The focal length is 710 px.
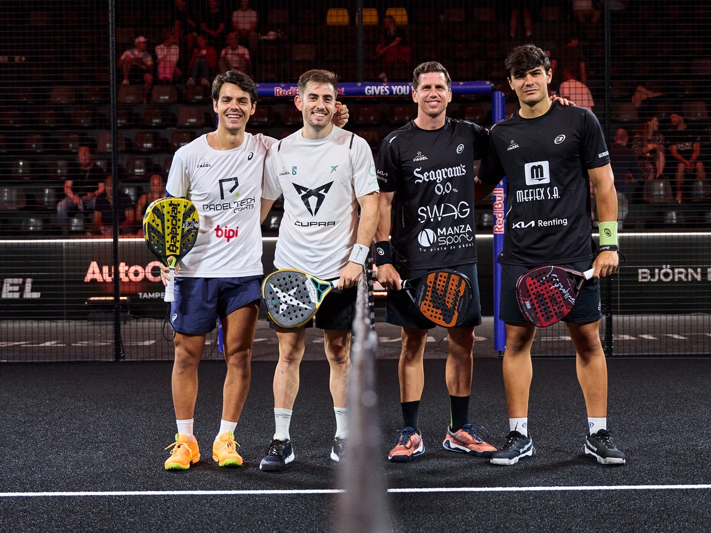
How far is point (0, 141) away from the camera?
9547 millimetres

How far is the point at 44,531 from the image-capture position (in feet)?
7.67

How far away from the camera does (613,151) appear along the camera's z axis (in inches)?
328

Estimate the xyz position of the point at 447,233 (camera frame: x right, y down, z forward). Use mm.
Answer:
(419, -152, 3218)

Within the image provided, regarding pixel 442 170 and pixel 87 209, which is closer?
pixel 442 170

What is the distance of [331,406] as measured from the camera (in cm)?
414

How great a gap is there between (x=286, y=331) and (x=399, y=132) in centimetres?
106

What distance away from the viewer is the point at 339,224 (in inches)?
122

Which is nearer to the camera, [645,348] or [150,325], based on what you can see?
[645,348]

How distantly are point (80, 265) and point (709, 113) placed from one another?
7971 mm

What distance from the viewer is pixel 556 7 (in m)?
9.72

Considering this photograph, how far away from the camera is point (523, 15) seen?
961 centimetres

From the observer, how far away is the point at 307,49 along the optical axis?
902cm

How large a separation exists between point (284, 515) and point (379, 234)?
4.39 feet

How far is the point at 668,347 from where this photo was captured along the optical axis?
20.2 ft

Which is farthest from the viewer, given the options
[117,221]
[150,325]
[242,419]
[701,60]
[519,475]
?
[701,60]

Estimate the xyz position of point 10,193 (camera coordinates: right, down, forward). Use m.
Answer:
(-4.35, -0.93, 9.02)

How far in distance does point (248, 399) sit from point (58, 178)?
606 cm

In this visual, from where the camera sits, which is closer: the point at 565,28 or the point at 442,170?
the point at 442,170

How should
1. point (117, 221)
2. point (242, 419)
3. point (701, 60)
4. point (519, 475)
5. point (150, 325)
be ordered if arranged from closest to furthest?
point (519, 475) < point (242, 419) < point (117, 221) < point (150, 325) < point (701, 60)

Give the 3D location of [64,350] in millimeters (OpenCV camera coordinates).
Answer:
(-2649, 760, 6487)

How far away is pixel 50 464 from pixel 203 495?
33.9 inches

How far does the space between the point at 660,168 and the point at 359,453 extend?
24.4 ft
